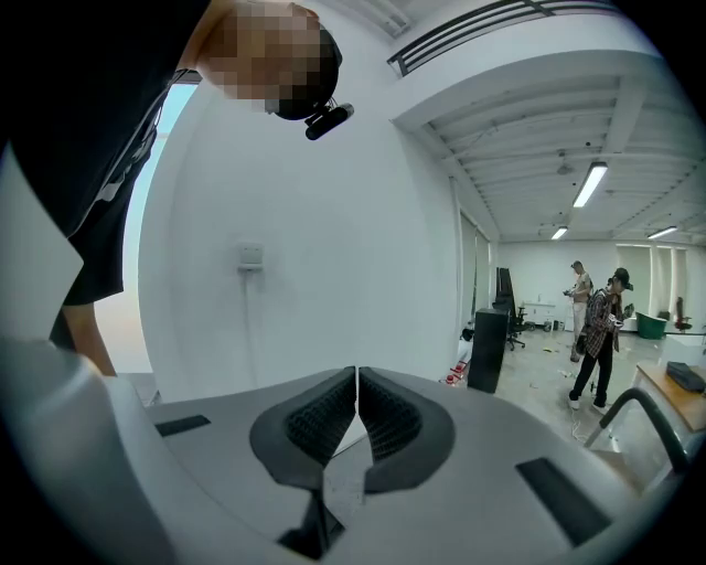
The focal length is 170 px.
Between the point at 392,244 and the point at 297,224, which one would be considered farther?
the point at 392,244

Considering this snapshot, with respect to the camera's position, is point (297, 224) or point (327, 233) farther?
point (327, 233)

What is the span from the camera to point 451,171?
64.11 inches

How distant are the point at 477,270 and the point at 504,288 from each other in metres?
1.83

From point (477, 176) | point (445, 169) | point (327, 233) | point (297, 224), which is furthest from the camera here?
point (477, 176)

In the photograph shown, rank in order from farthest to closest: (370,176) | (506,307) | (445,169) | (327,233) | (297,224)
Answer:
(506,307)
(445,169)
(370,176)
(327,233)
(297,224)

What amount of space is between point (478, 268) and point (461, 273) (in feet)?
6.90

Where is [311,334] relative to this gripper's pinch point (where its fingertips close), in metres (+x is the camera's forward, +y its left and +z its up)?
(0.558, 0.183, -0.154)

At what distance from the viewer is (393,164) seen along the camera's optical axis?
967 mm

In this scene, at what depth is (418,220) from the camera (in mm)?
1165

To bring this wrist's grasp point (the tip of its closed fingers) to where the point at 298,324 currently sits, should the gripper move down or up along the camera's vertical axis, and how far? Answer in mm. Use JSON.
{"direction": "down", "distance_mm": 105}

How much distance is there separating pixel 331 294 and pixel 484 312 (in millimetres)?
2001

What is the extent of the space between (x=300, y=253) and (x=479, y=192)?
10.270ft

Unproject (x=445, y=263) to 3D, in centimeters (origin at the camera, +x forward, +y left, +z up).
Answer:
(149.2, -84.7, 21.3)

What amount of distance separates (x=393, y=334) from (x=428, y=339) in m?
0.53

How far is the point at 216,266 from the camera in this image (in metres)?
0.45

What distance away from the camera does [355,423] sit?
0.84m

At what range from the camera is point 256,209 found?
20.17 inches

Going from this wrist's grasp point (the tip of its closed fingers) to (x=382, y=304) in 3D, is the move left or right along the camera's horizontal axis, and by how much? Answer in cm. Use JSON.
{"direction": "right", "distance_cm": 14.7}

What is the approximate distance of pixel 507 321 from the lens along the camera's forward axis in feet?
5.06

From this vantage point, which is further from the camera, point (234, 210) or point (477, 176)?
point (477, 176)

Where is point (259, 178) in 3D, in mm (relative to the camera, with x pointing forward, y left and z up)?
(505, 363, 398)

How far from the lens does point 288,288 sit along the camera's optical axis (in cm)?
60.3

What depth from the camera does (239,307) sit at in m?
0.50

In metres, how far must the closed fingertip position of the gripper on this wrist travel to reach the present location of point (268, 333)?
0.57

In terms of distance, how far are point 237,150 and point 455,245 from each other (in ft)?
6.49

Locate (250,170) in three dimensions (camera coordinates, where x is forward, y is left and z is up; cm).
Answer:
(48.1, 39.2, 42.4)
